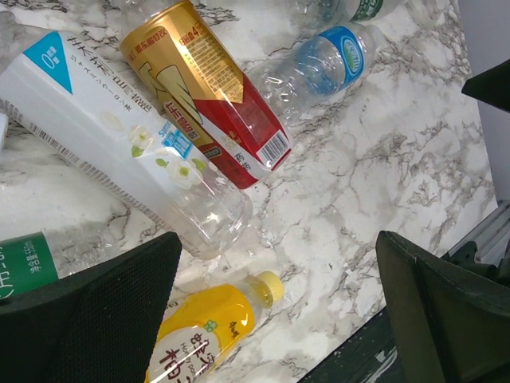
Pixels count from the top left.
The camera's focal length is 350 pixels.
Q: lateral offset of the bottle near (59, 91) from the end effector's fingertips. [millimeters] 124 mm left.
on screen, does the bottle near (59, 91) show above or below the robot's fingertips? Above.
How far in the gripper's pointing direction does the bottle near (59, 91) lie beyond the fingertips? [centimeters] 8.8 cm.
